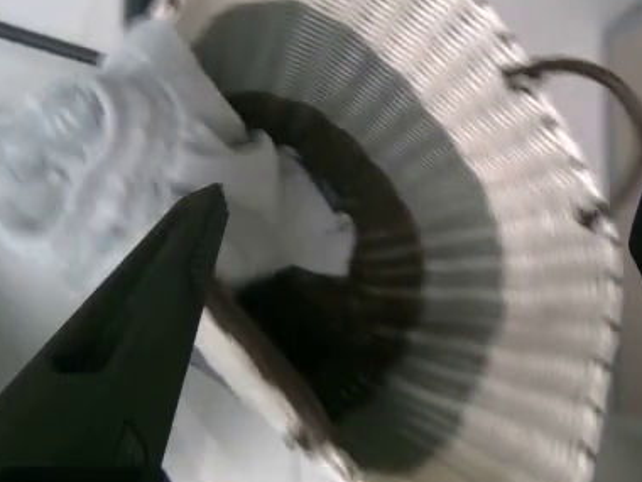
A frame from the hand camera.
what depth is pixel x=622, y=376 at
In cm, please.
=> Its depth is about 96 centimeters.
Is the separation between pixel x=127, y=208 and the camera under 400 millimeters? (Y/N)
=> Y
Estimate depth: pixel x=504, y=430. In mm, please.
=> That's 481 millimeters.
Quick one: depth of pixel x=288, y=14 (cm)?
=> Its depth is about 53 centimeters.
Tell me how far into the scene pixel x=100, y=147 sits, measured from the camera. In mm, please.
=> Depth: 231 millimeters.
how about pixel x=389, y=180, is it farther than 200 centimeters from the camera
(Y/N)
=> N
